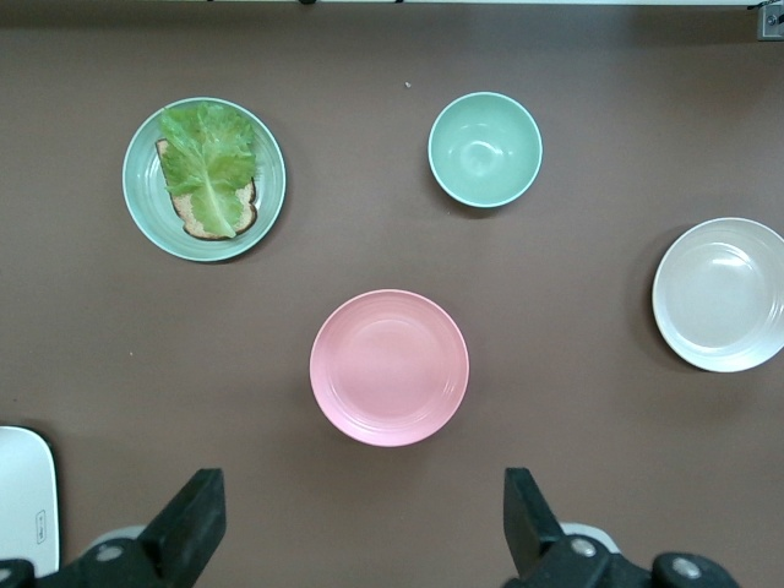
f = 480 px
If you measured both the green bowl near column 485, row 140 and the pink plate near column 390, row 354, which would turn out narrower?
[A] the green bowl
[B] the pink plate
A
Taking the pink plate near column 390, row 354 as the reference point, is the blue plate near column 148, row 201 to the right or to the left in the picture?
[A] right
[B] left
B
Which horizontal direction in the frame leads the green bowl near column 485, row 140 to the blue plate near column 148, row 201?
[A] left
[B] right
A
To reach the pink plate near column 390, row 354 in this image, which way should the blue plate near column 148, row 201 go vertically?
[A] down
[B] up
A
